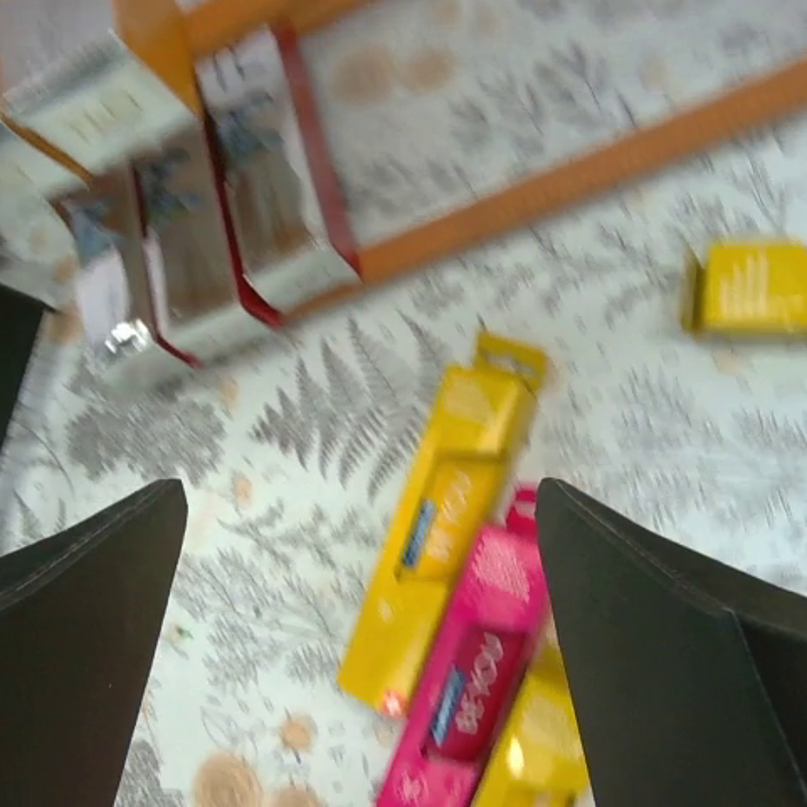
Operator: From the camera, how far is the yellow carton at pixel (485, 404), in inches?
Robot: Roughly 11.7 in.
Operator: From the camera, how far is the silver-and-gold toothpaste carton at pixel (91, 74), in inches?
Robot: Roughly 7.6 in.
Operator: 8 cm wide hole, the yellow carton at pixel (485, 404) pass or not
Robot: Yes
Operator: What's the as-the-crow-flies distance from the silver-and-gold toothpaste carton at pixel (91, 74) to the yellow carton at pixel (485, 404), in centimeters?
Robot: 19.6 cm
